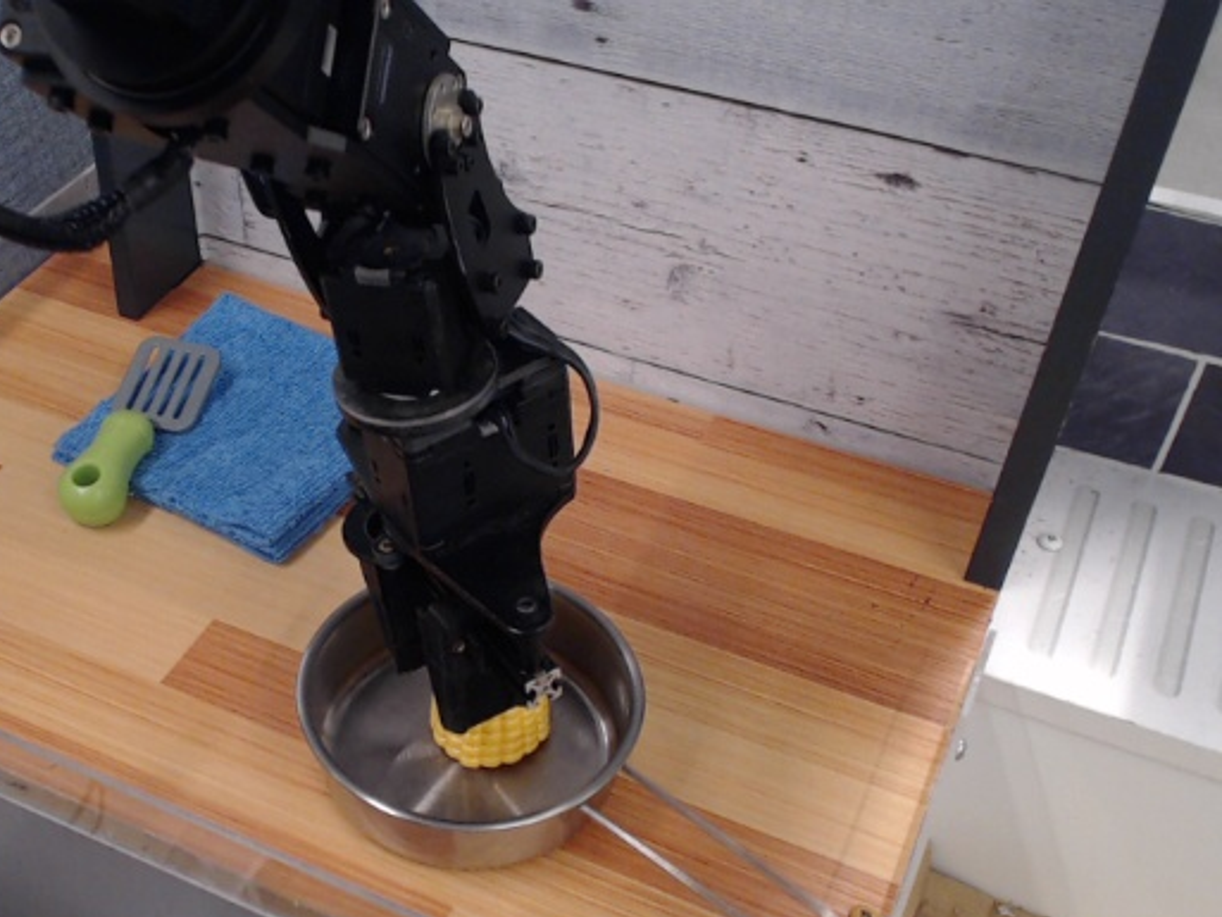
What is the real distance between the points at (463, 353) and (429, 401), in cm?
1.4
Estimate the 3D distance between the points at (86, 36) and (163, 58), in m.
0.015
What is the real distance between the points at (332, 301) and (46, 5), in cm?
11.4
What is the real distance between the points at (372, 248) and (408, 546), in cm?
7.9
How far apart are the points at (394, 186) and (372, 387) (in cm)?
6.4
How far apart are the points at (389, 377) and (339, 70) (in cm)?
8.2
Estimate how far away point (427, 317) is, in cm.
31.7
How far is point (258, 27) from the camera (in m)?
0.222
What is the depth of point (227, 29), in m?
0.218
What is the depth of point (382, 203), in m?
0.296
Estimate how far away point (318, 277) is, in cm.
32.3
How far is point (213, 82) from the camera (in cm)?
23.0
